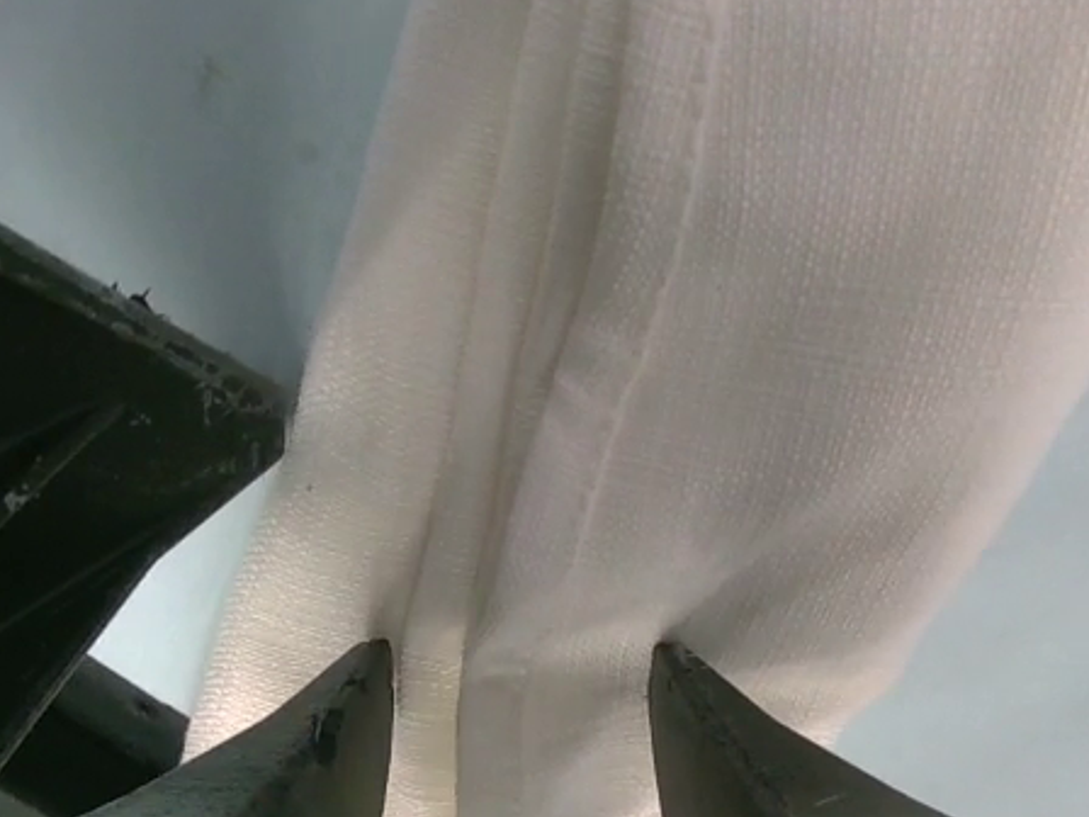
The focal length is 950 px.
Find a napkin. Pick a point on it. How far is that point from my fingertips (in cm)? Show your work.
Where the fingertips would meet: pixel (518, 648), depth ~ 14.9 cm
Napkin: pixel (711, 331), depth ~ 12.0 cm
Forward = object depth - fingertip depth = 12.0 - 14.9 = -2.9 cm
Right of the fingertips ~ 2.4 cm
Down from the fingertips ~ -4.3 cm
Distance = sqrt(forward**2 + right**2 + down**2) = sqrt((-2.9)**2 + 2.4**2 + (-4.3)**2) = 5.7 cm
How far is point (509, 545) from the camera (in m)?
0.136
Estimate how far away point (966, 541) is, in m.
0.134
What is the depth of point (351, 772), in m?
0.116
